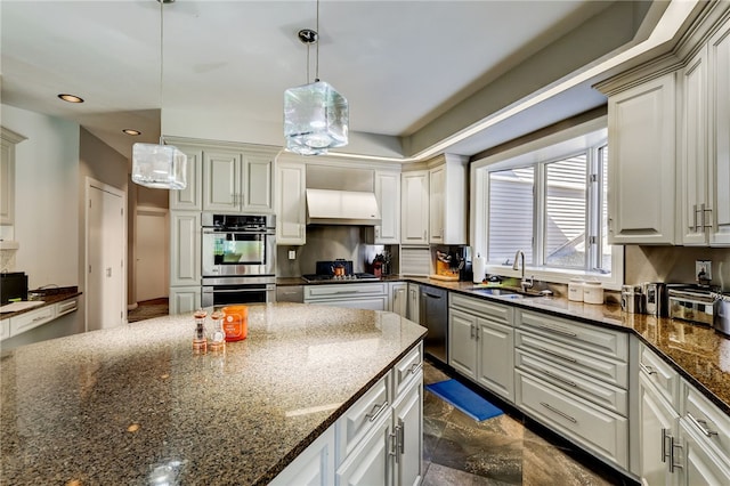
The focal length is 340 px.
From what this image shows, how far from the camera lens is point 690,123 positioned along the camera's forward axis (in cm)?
176

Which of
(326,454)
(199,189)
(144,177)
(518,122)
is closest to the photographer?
(326,454)

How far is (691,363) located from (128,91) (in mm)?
4123

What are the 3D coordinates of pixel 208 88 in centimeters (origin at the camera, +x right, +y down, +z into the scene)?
(-135, -133, 292)

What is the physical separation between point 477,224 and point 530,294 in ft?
3.72

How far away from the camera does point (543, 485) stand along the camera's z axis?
1.87 meters

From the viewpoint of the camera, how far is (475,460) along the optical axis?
2094 mm

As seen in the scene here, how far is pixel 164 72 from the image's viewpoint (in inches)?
104

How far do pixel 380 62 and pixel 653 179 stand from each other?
189cm

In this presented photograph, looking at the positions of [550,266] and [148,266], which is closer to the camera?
[550,266]

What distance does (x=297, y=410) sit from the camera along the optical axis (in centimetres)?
92

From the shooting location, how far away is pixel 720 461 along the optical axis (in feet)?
3.45

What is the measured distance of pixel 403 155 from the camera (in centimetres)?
429

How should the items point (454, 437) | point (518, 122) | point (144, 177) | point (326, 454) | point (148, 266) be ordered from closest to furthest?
point (326, 454)
point (144, 177)
point (454, 437)
point (518, 122)
point (148, 266)

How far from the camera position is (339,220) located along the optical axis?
13.4ft

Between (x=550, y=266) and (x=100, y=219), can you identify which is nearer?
(x=550, y=266)

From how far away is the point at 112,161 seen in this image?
471 cm

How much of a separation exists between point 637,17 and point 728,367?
164cm

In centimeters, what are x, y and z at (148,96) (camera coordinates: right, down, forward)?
(-195, -132, 306)

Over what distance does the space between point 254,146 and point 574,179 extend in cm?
318

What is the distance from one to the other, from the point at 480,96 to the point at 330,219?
2.04 metres

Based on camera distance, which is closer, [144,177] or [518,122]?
[144,177]

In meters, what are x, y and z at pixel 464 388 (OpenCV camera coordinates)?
(0.92, 1.34, 3.12)
